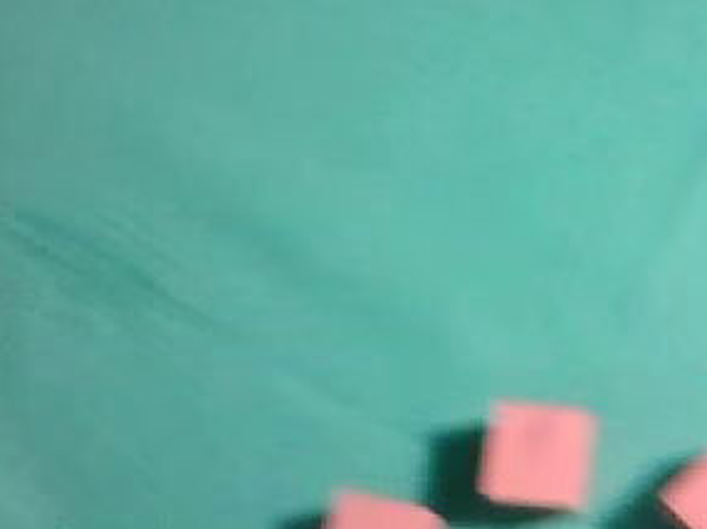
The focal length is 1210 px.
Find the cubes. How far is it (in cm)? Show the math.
Location: (542, 456)
Opposite edges: (483, 451), (591, 462)
Size in the image = √((591 - 483)² + (462 - 451)²) = 109 px
True size ≈ 3.3 cm
Distance from the camera = focal length · true size / size in the image = 1210 · 3.3 / 109 = 36.6 cm
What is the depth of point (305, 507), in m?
0.399
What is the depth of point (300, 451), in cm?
40.4
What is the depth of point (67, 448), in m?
0.407
